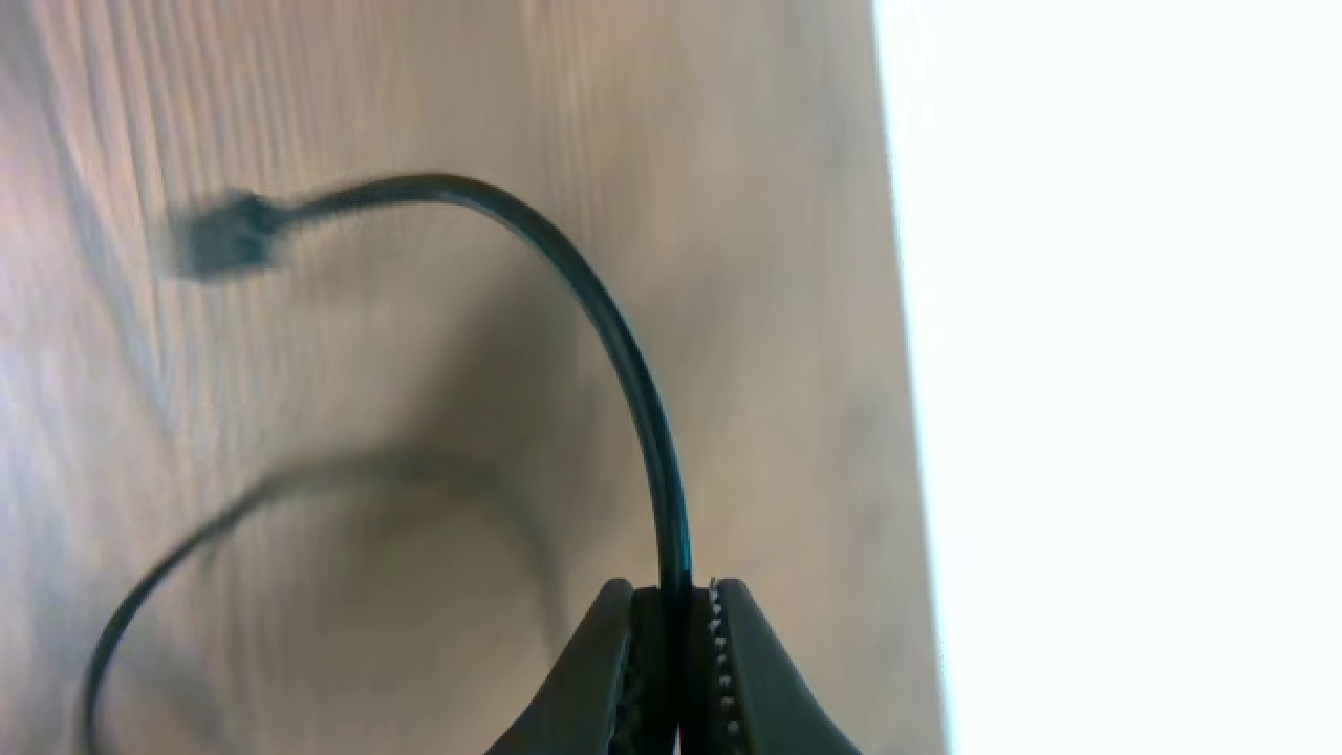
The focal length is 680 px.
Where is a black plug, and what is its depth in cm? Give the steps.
Location: (225, 233)
Opposite edges: (222, 275), (235, 194)
Apparent size = √((235 − 222)² + (275 − 194)²) = 82 px
Actual size ≈ 3.2 cm
Depth = focal length × actual size ÷ apparent size = 680 × 3.2 ÷ 82 = 26.5 cm
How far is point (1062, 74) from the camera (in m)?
0.479
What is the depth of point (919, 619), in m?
0.590
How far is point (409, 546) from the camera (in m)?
0.303
